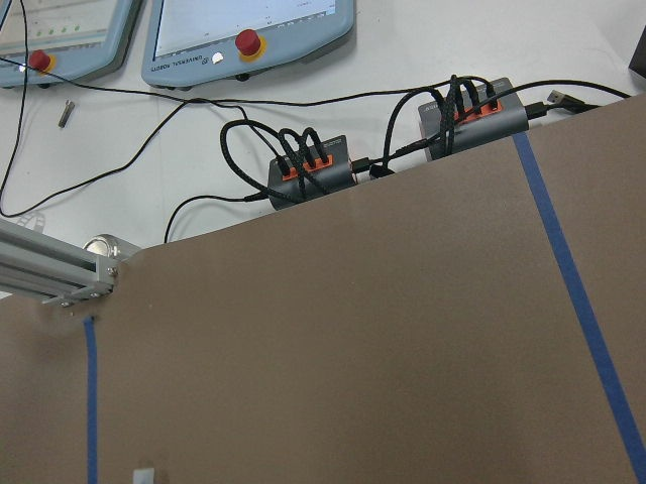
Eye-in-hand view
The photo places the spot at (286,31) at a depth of 562 millimetres.
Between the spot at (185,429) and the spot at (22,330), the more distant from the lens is the spot at (22,330).
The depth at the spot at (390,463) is 319 millimetres.
